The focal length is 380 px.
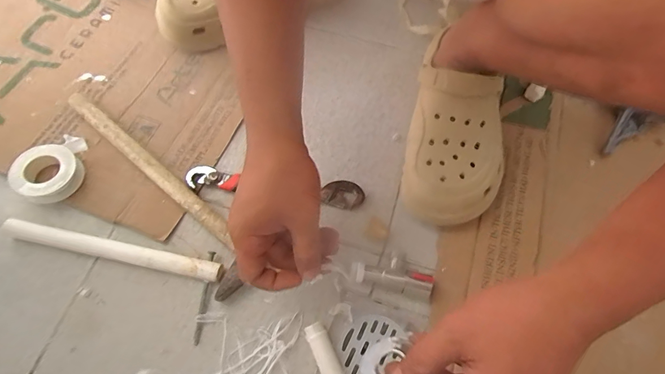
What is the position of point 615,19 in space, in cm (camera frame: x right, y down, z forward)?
(12.4, -7.3, 16.4)

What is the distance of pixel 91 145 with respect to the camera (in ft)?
1.58

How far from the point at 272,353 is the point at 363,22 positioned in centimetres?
47.1

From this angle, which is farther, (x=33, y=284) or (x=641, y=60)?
(x=33, y=284)

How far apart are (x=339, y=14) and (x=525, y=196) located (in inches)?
14.70

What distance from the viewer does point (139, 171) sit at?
470mm

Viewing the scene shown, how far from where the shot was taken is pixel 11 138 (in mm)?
482

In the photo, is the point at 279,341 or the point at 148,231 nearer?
the point at 279,341

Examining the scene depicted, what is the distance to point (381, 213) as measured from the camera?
45.9 cm

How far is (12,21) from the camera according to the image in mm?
541

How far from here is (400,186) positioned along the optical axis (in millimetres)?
470

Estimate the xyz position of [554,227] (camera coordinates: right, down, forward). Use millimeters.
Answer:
(260, 47, 436)

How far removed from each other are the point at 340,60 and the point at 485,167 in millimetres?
263

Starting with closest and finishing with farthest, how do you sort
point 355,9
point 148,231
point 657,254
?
point 657,254, point 148,231, point 355,9

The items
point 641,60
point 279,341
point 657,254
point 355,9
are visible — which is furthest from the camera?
point 355,9

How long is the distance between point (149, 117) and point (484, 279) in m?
0.45

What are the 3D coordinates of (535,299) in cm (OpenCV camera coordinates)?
(12.0, 6.6, 22.0)

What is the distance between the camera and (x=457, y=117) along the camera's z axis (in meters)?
0.43

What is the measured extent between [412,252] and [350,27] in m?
0.35

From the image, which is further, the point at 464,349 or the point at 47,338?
the point at 47,338

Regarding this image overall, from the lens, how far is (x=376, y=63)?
553mm

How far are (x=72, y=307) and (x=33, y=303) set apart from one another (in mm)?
42

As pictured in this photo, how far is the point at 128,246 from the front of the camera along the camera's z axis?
0.43 metres
